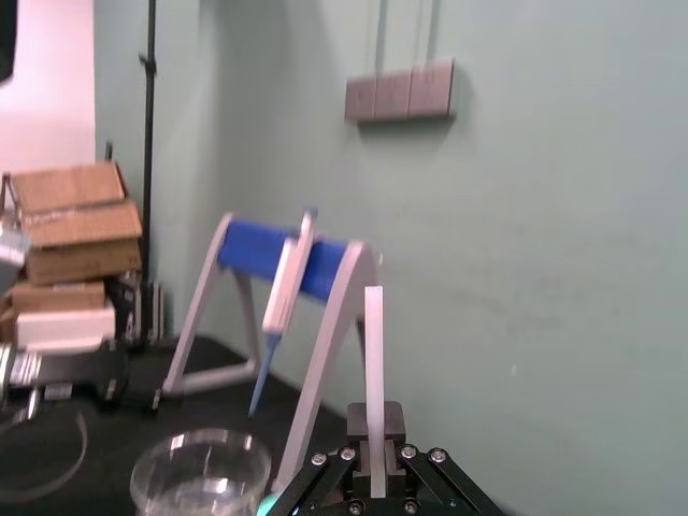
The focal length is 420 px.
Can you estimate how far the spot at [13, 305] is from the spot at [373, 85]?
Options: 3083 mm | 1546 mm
1546 mm
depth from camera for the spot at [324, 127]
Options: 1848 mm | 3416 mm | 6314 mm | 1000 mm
1000 mm
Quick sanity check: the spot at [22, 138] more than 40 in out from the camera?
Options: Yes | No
Yes
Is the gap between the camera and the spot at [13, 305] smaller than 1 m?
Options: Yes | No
No
